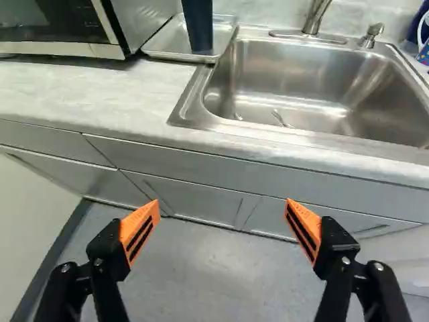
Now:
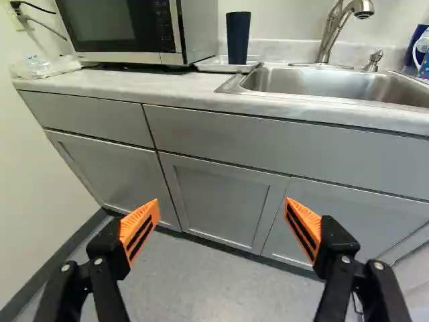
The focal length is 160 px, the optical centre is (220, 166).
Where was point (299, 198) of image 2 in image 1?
[271, 205]
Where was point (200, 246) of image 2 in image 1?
[187, 226]
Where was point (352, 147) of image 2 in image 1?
[321, 184]
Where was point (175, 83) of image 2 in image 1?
[119, 97]
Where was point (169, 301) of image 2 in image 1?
[166, 275]
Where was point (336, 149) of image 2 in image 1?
[305, 184]
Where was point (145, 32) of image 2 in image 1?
[60, 16]
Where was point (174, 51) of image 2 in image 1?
[108, 42]
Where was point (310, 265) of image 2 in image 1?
[282, 237]
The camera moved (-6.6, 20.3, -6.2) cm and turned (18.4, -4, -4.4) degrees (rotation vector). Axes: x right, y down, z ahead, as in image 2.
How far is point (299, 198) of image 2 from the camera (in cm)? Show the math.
Same point in image 1: (271, 205)
Lens distortion: small
Corrected for the turn = (271, 205) rotated by (-18.4, 4, 4.4) degrees = (287, 274)
Shift in y = 274 - 198 = 76 px
Pixels from centre = 274 - 166 = 108 px
Depth = (focal length * move down - pixels from centre * move ahead) / shift = (160 * 20.3 - 108 * (-6.2)) / 76 = (3248 - (-669.6)) / 76 = 3917.6 / 76 = 51.5 cm
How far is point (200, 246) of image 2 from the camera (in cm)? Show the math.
Same point in image 1: (187, 226)
Lens distortion: small
Corrected for the turn = (187, 226) rotated by (-18.4, 4, 4.4) degrees = (186, 291)
Shift in y = 291 - 246 = 45 px
Pixels from centre = 291 - 166 = 125 px
Depth = (focal length * move down - pixels from centre * move ahead) / shift = (160 * 20.3 - 125 * (-6.2)) / 45 = (3248 - (-775)) / 45 = 4023 / 45 = 89.4 cm
